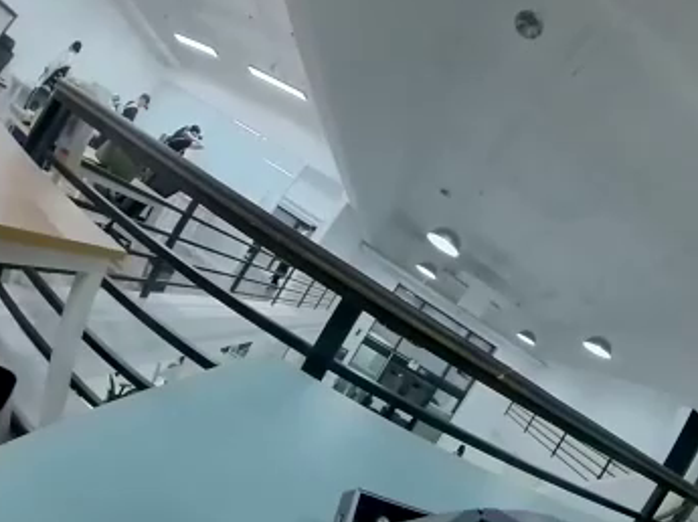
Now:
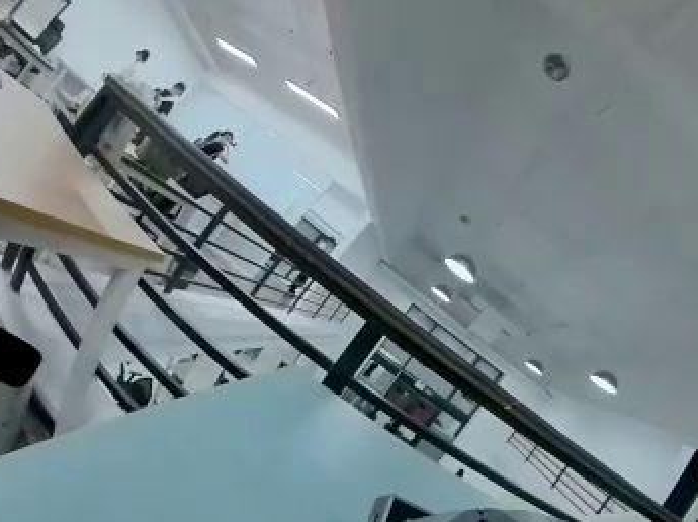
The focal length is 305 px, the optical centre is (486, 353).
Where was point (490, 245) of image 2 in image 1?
[473, 217]
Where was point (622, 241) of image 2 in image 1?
[607, 203]
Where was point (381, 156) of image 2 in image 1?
[352, 134]
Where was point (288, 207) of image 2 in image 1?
[262, 196]
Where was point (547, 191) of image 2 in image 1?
[527, 156]
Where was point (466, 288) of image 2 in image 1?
[451, 262]
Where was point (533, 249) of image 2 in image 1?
[516, 218]
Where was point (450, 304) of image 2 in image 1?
[436, 281]
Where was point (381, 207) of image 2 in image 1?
[357, 187]
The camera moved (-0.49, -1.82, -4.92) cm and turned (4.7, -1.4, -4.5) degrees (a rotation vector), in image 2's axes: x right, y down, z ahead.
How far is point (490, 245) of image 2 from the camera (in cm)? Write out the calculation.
In image 1: (473, 217)
Lens distortion: small
With the camera's turn undone = (473, 217) rotated by (-4.7, 1.4, 4.5) degrees = (490, 246)
Shift in y = 246 − 245 = 1 px, too small to triangulate
Depth ≈ 467.8 cm
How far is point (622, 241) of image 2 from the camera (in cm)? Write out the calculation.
In image 1: (607, 203)
Lens distortion: too large to triangulate
Depth ≈ 310.9 cm
